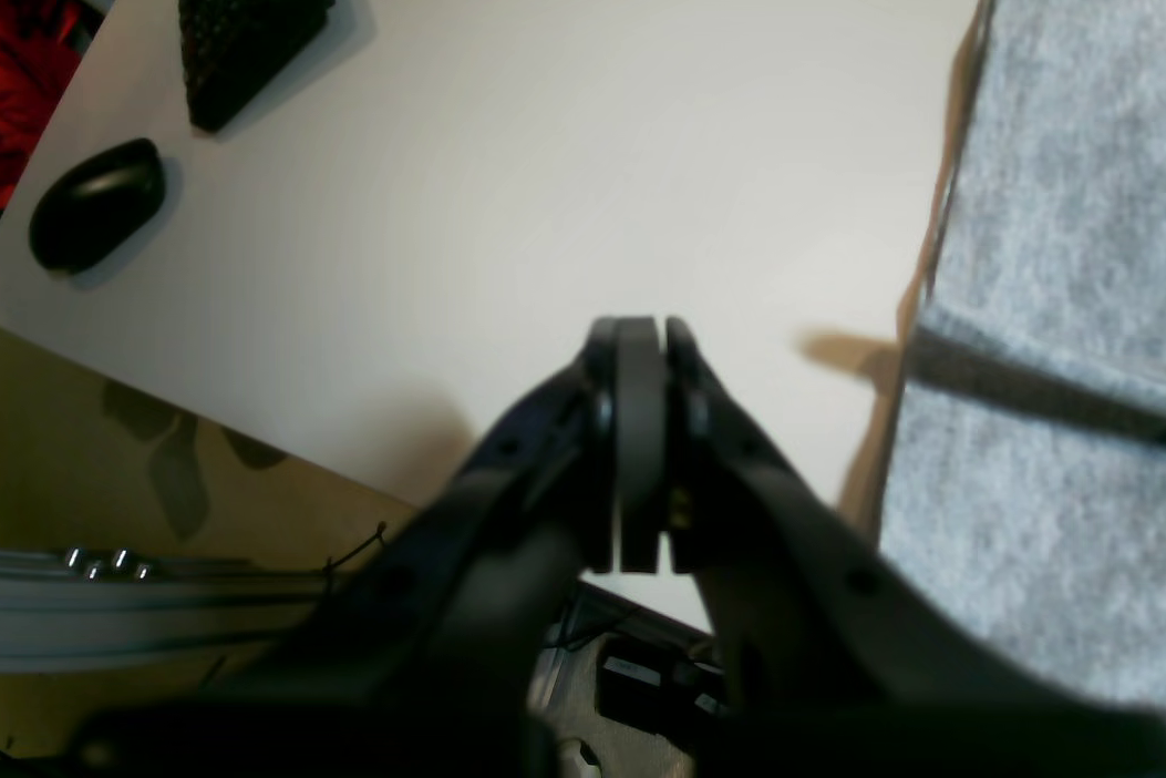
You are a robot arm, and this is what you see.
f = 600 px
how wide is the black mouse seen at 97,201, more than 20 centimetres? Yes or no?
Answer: no
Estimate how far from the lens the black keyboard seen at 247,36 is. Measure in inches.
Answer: 14.8
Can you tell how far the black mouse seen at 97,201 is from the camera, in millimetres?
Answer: 408
